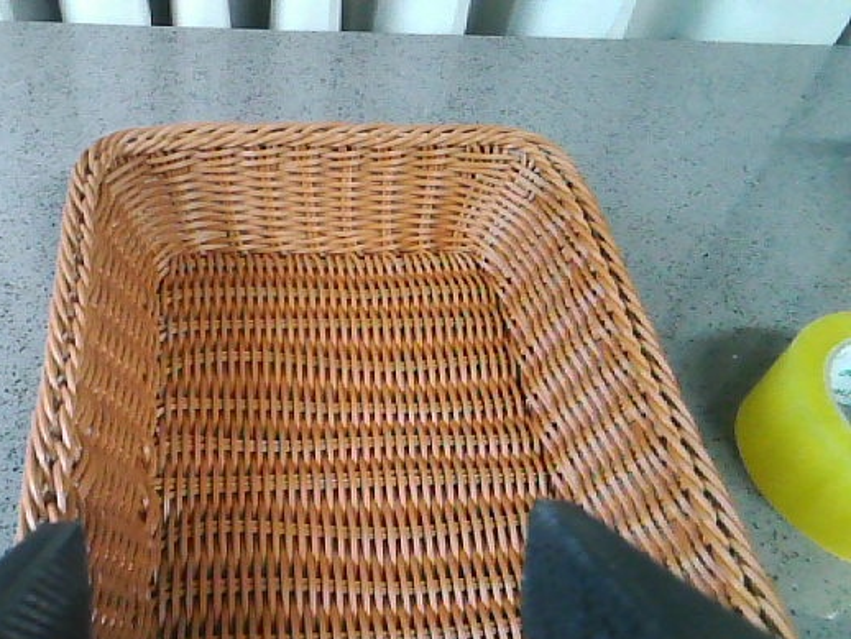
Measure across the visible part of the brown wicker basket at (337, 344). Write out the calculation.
Physical span: about 24.4 cm
Edge pixels: (28, 455), (705, 455)
Apparent span = 705 - 28 = 677 px
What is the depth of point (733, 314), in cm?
43.7
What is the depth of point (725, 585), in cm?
27.3
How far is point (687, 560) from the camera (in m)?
0.288
